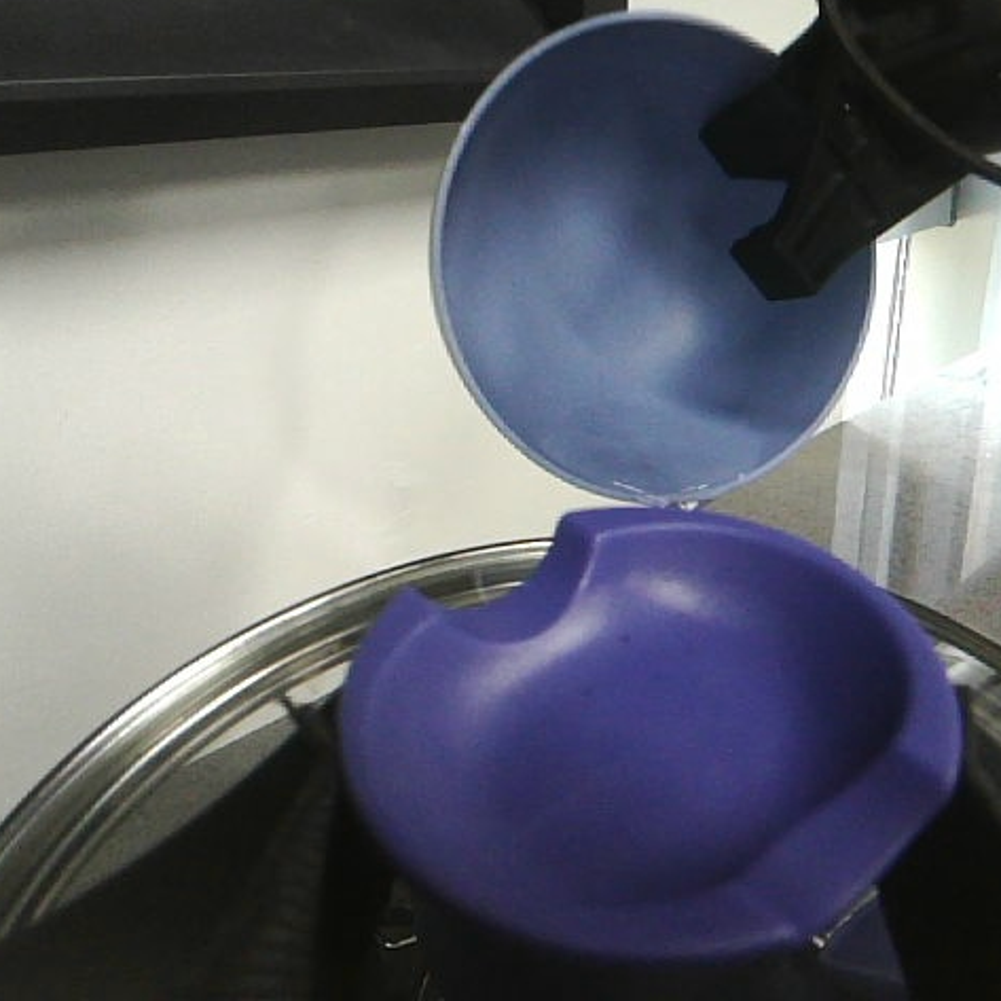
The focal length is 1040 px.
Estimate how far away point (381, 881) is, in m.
0.098
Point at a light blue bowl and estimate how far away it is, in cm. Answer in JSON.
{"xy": [608, 329], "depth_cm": 35.7}
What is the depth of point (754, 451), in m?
0.339
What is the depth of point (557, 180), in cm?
33.6
